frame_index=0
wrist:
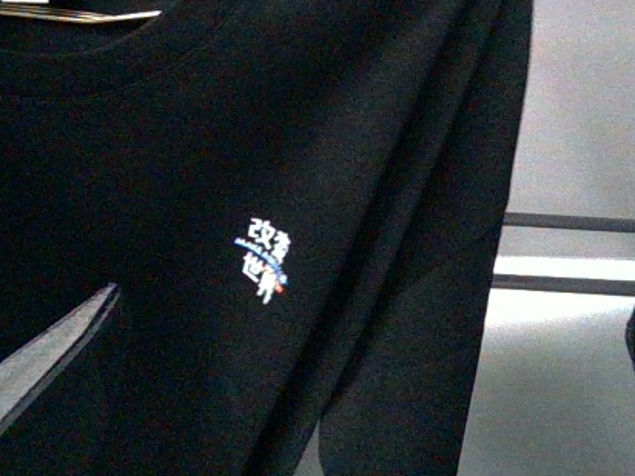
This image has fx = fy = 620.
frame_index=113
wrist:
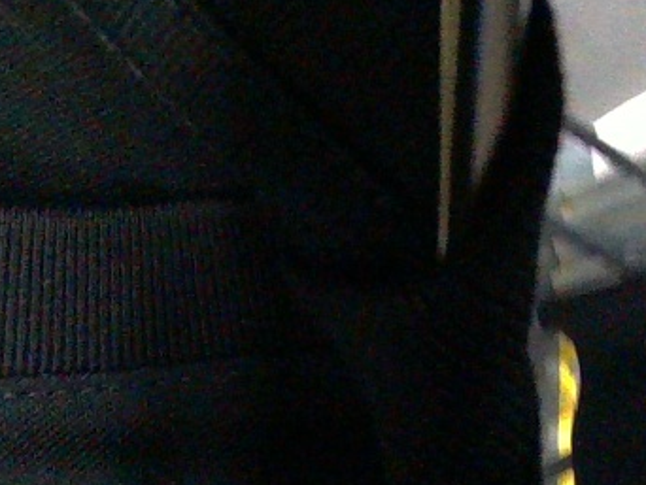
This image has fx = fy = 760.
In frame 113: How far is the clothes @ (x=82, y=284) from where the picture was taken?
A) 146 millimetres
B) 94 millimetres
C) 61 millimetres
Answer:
B
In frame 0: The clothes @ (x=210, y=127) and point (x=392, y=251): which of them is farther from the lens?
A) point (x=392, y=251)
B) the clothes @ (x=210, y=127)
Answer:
A
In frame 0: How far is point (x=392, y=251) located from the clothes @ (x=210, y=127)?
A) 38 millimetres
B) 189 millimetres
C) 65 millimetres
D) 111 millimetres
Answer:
D
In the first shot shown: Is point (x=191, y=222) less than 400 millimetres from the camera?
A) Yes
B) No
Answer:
A
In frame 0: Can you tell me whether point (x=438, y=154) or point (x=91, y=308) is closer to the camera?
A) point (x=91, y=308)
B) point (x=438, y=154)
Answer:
A
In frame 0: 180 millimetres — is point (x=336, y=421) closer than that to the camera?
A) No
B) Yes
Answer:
A
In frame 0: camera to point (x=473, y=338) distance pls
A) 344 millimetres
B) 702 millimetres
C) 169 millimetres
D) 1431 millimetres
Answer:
A
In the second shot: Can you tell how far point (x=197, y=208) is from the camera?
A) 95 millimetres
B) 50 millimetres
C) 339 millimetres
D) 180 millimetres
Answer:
A
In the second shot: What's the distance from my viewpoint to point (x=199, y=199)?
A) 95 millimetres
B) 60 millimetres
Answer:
A
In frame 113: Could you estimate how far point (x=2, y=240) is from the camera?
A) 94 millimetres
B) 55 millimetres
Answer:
A
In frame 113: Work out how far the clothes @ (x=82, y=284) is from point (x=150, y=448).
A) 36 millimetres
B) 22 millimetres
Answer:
B
